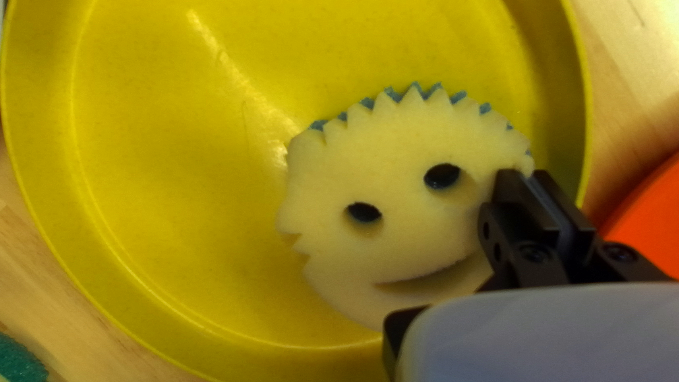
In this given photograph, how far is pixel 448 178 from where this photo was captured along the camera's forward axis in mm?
164

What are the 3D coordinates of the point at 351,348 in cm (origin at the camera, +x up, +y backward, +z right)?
(-8.6, -22.9, 0.6)

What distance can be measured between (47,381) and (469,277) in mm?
279

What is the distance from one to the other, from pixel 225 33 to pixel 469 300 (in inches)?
6.40

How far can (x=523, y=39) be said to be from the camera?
0.17 m

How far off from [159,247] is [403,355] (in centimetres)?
18.7

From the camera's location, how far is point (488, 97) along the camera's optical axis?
0.18m

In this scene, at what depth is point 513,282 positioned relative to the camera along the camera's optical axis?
0.347 ft

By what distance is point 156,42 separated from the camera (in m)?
0.20

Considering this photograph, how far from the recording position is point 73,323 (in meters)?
0.26

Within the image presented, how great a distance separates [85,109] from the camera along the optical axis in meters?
0.21

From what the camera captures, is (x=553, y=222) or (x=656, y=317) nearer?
(x=656, y=317)

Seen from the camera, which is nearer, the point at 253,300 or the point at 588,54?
the point at 588,54

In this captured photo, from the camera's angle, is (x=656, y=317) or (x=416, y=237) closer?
(x=656, y=317)

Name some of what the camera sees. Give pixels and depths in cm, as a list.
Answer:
- sponge (387, 200): 16.1 cm
- yellow plate (149, 129): 21.0 cm

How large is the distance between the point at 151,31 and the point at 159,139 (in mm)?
49

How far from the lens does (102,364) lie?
26.6cm

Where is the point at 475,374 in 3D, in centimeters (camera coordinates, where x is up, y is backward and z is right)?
(-2.9, -6.5, 2.1)
